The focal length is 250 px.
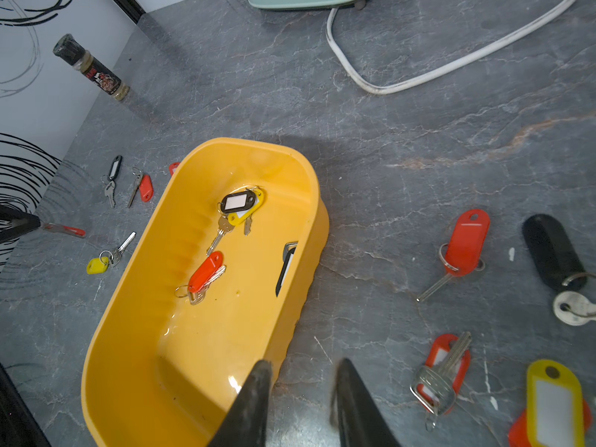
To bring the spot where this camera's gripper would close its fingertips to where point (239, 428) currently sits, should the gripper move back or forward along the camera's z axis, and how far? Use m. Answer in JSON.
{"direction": "back", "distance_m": 0.032}

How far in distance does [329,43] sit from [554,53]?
212 millimetres

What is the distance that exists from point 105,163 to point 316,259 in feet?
1.513

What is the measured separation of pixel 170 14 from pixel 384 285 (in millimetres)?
693

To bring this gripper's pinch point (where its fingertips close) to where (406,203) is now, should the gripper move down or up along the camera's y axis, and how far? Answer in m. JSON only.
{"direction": "up", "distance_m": 0.066}

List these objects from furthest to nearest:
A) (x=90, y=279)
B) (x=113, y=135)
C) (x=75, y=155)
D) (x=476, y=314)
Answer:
(x=75, y=155) > (x=113, y=135) > (x=90, y=279) > (x=476, y=314)

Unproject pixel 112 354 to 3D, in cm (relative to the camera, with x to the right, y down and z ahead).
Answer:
(-16.7, 11.1, 23.0)

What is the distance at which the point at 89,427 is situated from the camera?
19.4 cm

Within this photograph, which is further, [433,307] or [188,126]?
[188,126]

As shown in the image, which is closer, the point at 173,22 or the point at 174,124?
the point at 174,124

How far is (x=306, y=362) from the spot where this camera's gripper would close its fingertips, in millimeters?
124

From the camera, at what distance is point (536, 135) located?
0.611ft

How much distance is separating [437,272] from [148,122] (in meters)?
0.492

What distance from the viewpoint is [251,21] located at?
407mm

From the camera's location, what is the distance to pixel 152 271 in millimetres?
252

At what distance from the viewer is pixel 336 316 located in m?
0.207

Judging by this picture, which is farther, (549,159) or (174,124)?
(174,124)

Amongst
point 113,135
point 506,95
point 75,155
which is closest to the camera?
point 506,95

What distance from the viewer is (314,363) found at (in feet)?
0.666

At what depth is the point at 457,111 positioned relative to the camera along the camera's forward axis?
0.218m

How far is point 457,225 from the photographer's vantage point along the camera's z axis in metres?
0.184

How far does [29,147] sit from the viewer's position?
0.546 metres

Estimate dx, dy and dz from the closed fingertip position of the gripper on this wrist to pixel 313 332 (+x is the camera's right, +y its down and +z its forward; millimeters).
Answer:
(10, 35, 116)

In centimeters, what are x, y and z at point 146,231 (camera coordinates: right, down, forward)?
(-14.3, 0.7, 24.0)

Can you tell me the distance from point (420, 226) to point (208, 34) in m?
0.484

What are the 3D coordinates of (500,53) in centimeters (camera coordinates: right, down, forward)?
(18.0, -14.0, 21.7)

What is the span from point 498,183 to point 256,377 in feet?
0.693
